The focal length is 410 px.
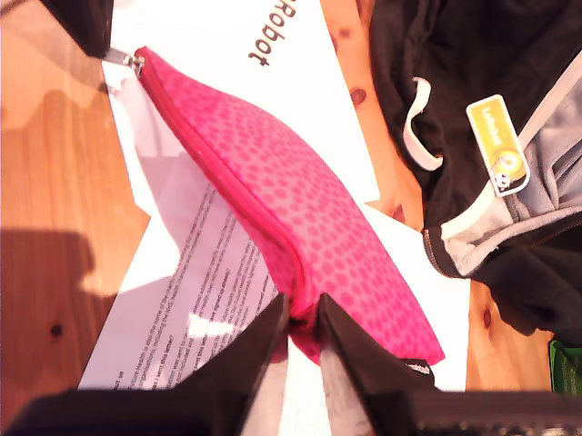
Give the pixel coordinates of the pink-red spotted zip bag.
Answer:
(309, 219)

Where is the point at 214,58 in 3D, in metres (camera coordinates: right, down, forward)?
(-0.066, -0.130, 0.331)

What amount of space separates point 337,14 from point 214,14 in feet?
0.444

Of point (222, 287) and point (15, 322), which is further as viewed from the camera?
point (222, 287)

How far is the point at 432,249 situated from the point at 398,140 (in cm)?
10.9

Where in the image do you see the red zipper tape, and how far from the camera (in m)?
(219,168), 0.156 m

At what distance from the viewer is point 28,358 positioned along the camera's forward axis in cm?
22.9

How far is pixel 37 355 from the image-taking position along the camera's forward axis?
0.231m

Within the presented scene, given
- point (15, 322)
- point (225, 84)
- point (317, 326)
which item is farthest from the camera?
point (225, 84)

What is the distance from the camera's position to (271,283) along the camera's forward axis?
0.306 meters

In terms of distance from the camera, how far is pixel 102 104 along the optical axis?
28.1cm

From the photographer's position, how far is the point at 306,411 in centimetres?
29.4

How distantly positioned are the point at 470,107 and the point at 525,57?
0.071m

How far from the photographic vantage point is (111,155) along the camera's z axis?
276 millimetres

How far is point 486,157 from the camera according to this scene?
17.08 inches

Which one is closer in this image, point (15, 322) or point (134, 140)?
point (15, 322)

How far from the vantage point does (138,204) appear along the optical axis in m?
0.276

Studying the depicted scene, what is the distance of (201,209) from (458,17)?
1.122ft

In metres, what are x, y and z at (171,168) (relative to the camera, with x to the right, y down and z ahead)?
(-0.089, -0.037, 0.293)
